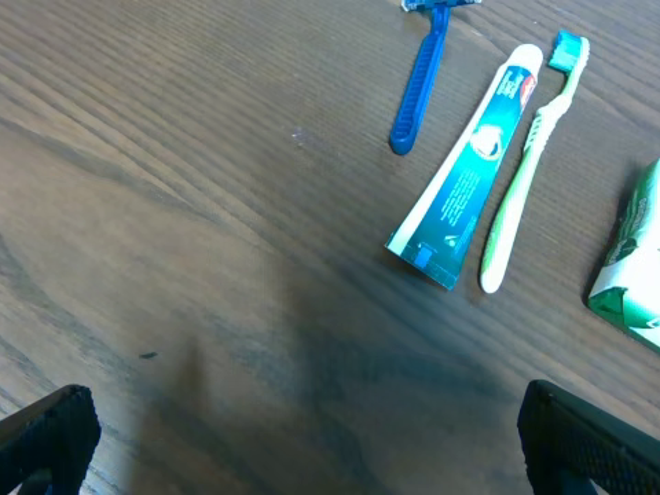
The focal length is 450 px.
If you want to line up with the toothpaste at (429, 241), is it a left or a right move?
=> Right.
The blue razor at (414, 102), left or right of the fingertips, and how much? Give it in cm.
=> Right: 5.9 centimeters.
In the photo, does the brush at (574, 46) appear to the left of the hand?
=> No.
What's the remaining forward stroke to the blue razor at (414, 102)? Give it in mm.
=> 165 millimeters.
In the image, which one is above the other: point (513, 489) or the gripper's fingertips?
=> The gripper's fingertips.
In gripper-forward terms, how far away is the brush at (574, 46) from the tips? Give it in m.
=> 0.210 meters.
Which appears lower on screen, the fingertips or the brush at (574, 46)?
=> The fingertips.
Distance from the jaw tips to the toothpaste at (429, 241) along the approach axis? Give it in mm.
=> 100 millimeters.
